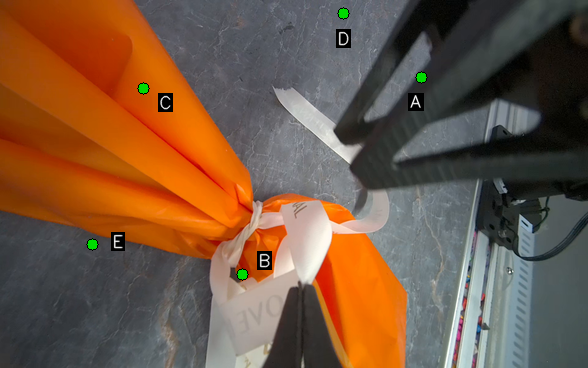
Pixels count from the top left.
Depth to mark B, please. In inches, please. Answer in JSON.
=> {"result_in": 6.3}
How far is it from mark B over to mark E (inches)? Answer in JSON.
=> {"result_in": 4.9}
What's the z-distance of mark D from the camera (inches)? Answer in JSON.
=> {"result_in": 12.6}
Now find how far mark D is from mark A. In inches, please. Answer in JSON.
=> {"result_in": 13.3}
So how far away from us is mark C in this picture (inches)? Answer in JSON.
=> {"result_in": 5.0}
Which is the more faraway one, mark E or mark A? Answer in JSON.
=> {"result": "mark E"}
